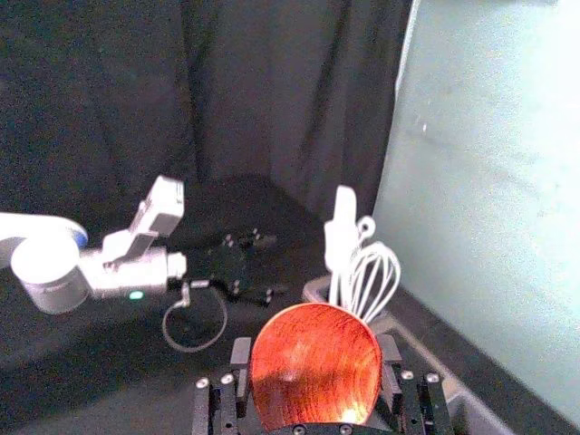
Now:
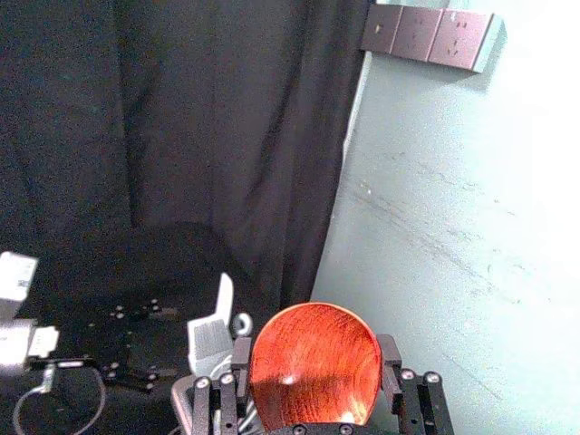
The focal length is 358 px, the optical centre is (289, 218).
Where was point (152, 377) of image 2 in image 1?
[269, 292]
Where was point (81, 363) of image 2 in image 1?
[207, 283]
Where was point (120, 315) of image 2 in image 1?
[230, 243]
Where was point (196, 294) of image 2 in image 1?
[271, 233]
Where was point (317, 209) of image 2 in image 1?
[371, 150]
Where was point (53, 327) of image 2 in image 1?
[180, 253]
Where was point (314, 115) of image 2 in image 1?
[365, 54]
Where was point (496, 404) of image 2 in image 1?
[564, 318]
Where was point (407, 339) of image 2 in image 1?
[469, 267]
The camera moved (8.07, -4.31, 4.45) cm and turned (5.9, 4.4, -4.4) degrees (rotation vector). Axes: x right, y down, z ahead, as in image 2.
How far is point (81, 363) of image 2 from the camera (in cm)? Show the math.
Same point in image 1: (207, 283)
Lens distortion: small
Without the rotation = (207, 283) rotated by (-5.9, -4.4, 4.4) degrees = (169, 316)
Parallax in x = 169 - 81 = 88 px
Pixels from centre = 169 - 289 = -120 px
Depth = (focal length · move right - pixels from centre · move ahead) / parallax = (358 · 8.07 - (-120) · 4.45) / 88 = (2889.06 - (-534)) / 88 = 3423.06 / 88 = 38.9 cm
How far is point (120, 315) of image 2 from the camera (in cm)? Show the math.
Same point in image 1: (230, 243)
Lens distortion: small
Without the rotation = (230, 243) rotated by (-5.9, -4.4, 4.4) degrees = (197, 275)
Parallax in x = 197 - 120 = 77 px
Pixels from centre = 197 - 289 = -92 px
Depth = (focal length · move right - pixels from centre · move ahead) / parallax = (358 · 8.07 - (-92) · 4.45) / 77 = (2889.06 - (-409.4)) / 77 = 3298.46 / 77 = 42.8 cm
